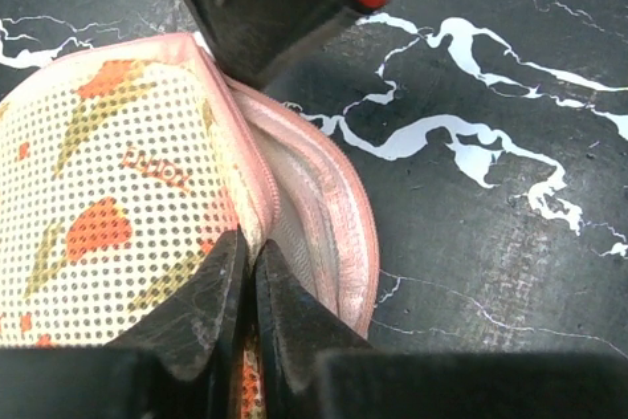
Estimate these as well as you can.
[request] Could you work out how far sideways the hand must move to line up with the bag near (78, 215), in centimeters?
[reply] 5.1 cm left
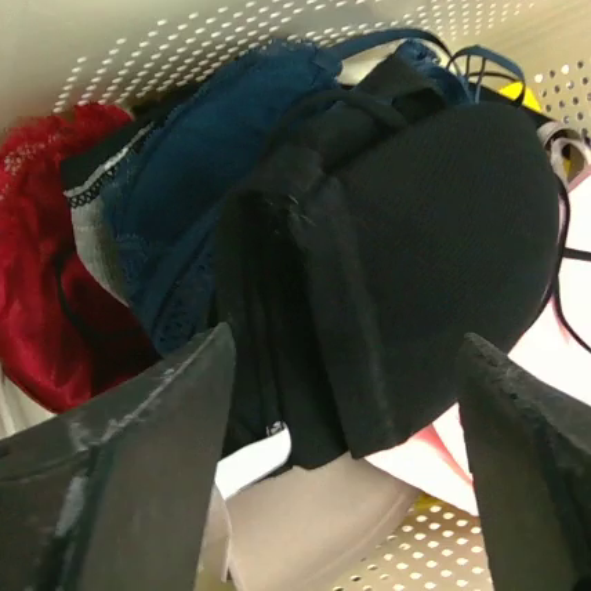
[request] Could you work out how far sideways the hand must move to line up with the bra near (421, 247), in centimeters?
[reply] 2.5 cm right
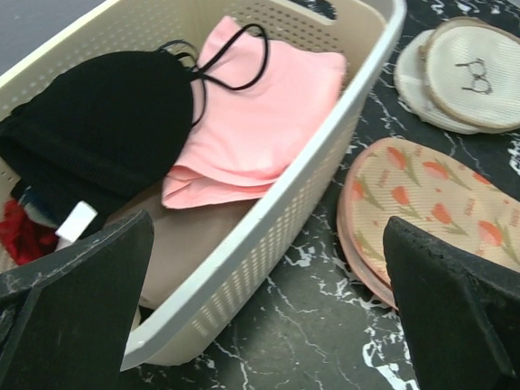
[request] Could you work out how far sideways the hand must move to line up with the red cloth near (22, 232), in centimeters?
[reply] 22.2 cm left
